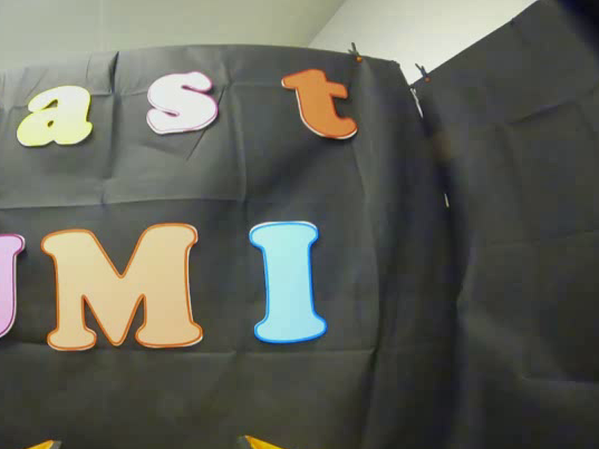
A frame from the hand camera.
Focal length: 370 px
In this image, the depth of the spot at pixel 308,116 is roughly 39.3 inches.
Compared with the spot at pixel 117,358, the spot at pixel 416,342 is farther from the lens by 6.9 inches.
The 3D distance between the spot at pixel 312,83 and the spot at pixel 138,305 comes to 34.4 inches.
